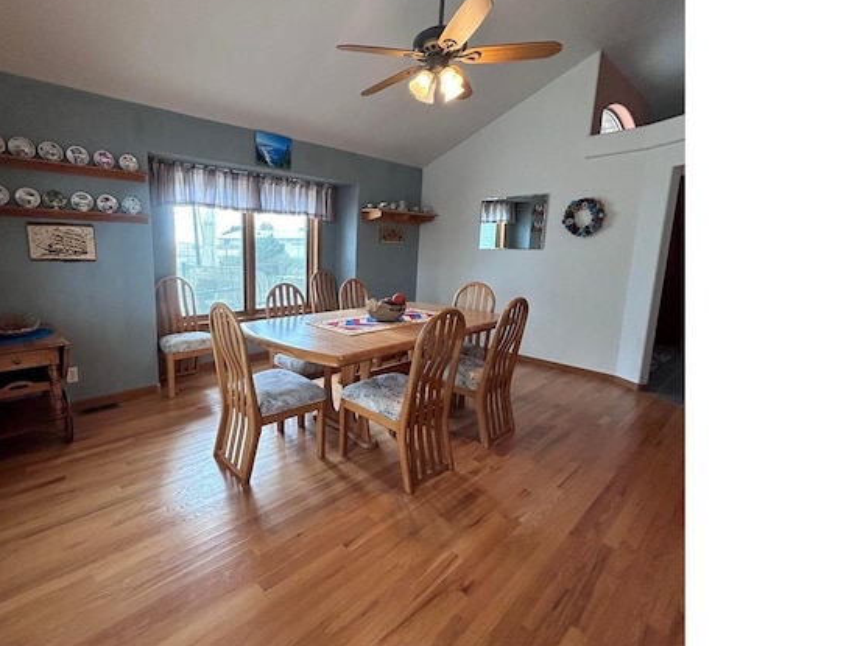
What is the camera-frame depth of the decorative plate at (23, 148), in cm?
231.2
